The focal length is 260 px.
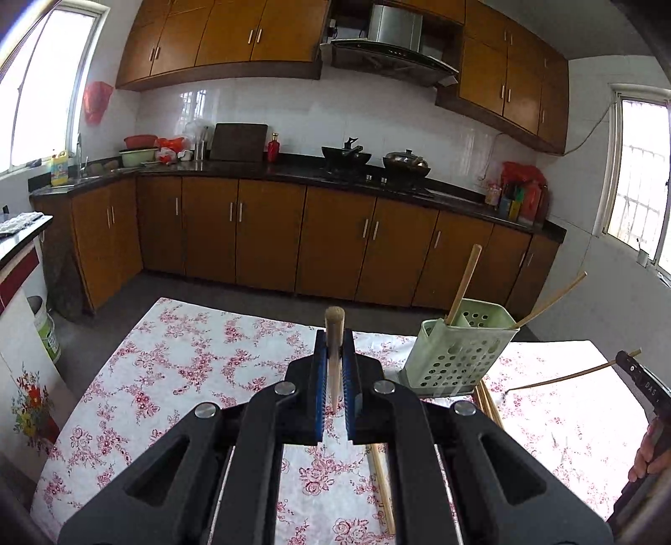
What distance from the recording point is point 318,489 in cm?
19.8

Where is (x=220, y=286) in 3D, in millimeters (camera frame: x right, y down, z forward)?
(-749, 94, 1586)

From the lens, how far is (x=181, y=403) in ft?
0.821

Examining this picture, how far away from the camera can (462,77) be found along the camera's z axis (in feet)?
3.752

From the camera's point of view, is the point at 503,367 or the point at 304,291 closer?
the point at 503,367

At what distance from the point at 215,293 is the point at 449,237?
1.473m

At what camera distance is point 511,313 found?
66.86 inches

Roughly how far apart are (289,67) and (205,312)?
1.598 m

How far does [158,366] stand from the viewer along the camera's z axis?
286 mm

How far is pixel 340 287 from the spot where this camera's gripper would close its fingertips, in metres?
1.439

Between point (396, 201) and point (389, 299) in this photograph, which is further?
point (389, 299)

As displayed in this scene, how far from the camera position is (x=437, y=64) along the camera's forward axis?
3.489ft

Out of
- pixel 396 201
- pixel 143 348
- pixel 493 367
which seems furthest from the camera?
pixel 396 201

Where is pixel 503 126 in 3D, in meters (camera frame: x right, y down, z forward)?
(1.293, -1.118, 1.437)

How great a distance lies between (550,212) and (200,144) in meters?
2.814

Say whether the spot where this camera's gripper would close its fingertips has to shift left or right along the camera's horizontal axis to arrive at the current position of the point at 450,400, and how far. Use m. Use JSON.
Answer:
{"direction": "right", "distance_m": 0.175}

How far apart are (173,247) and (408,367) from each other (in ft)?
5.250

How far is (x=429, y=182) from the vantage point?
1.811 m

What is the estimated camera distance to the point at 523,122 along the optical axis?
123.8 cm

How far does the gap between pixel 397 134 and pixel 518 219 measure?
1148 millimetres

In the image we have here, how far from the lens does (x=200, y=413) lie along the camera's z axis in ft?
0.205

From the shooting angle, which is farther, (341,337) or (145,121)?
(145,121)

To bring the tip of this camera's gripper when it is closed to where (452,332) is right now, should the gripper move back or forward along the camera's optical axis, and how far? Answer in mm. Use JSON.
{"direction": "forward", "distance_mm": 137}

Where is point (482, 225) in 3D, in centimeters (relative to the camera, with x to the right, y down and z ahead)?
(90.2, -28.7, 138.8)

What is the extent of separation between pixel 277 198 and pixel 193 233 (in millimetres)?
576

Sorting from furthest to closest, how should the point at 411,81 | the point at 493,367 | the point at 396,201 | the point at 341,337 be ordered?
the point at 411,81 → the point at 396,201 → the point at 493,367 → the point at 341,337

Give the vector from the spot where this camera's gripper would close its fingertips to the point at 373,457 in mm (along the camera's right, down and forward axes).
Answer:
(44, 179, 111)
